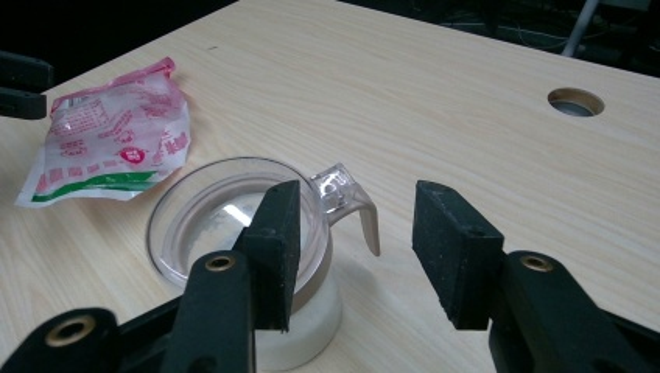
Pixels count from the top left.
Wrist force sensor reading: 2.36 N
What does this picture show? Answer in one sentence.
Dark gripper fingers are positioned around a jar with a clear lid and a handle on a light wooden table, with a pink and white packet beside it.
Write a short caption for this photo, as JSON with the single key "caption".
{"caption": "A gripper over a jar with a clear lid, with a pink and white packet nearby on a table"}
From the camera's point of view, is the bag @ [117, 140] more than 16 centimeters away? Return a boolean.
true
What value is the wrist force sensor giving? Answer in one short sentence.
The wrist force sensor reads 2.36 N.
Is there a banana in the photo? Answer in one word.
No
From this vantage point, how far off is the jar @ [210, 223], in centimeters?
17.8
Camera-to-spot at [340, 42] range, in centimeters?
46.4
